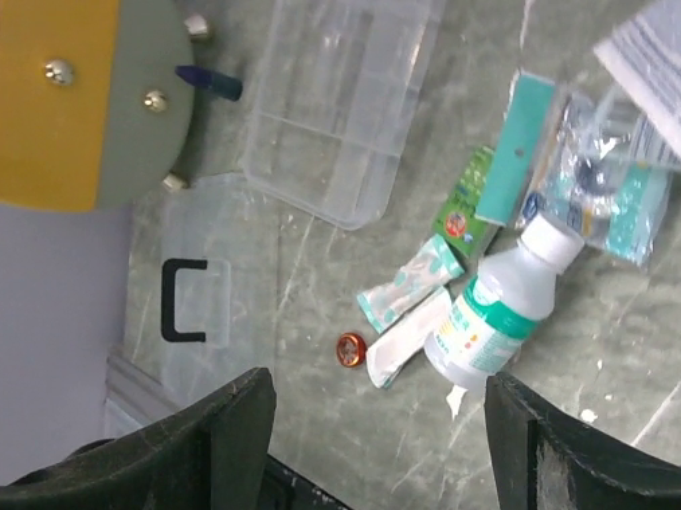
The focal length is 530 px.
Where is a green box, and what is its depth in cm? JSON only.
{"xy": [465, 234], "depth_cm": 30.9}
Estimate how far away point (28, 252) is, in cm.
60.1
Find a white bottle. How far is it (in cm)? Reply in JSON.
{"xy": [504, 302], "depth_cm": 26.9}
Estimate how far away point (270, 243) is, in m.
0.47
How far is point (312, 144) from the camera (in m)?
0.42
